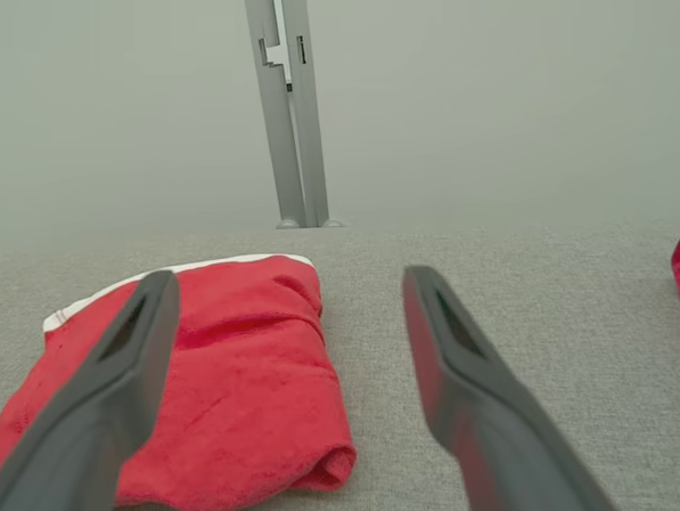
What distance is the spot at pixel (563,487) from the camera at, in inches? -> 2.8in
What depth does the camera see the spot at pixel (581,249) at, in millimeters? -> 433mm
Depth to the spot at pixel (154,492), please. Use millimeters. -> 228mm
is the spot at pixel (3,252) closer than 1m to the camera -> yes
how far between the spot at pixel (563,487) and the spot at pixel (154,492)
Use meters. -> 0.202m
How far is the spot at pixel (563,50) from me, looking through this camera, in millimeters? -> 701mm
